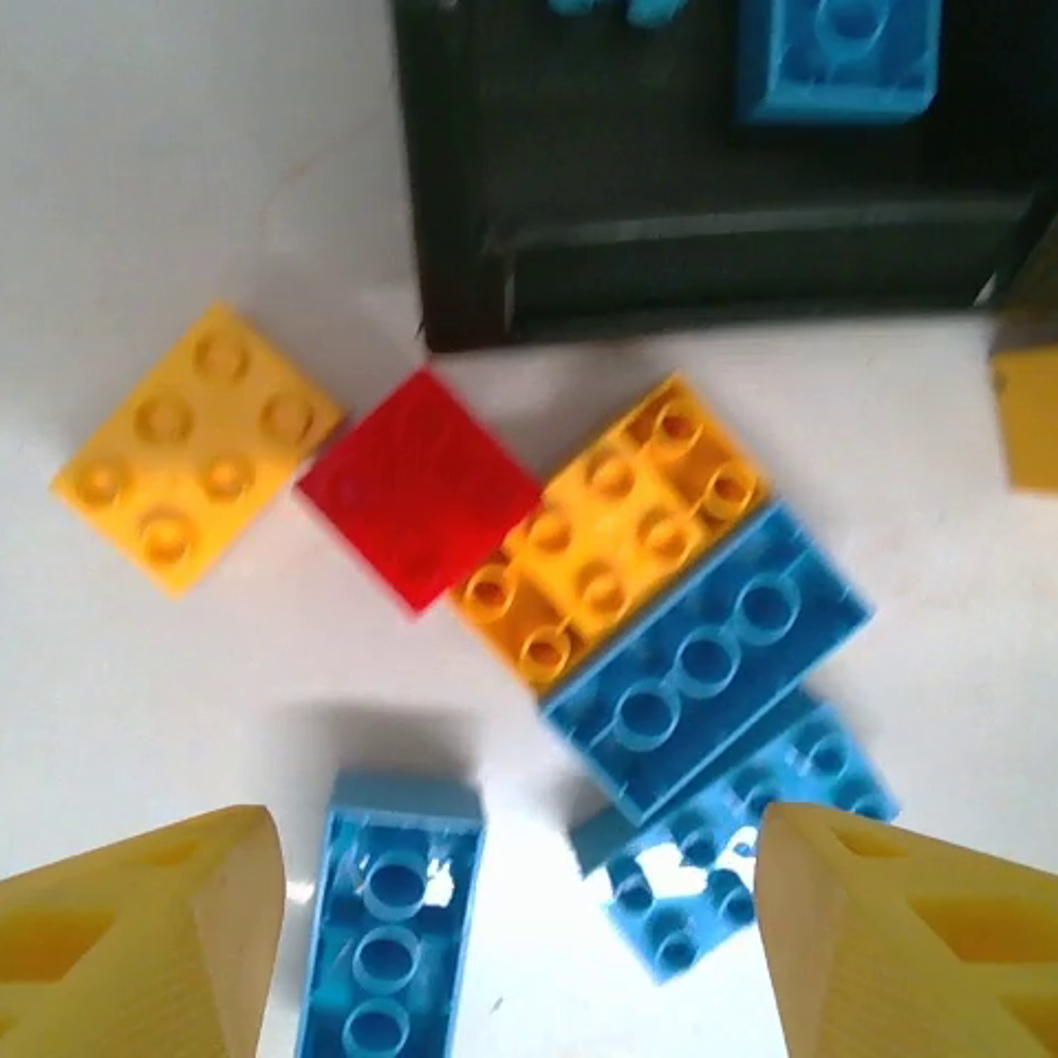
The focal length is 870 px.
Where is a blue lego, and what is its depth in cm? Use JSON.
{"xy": [402, 849], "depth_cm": 17.2}
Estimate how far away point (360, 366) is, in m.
0.181
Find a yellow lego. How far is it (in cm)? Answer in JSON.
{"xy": [217, 428], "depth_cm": 16.2}
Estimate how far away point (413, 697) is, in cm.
19.1
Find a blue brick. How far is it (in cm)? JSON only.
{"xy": [682, 682], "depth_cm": 17.3}
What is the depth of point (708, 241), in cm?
14.4
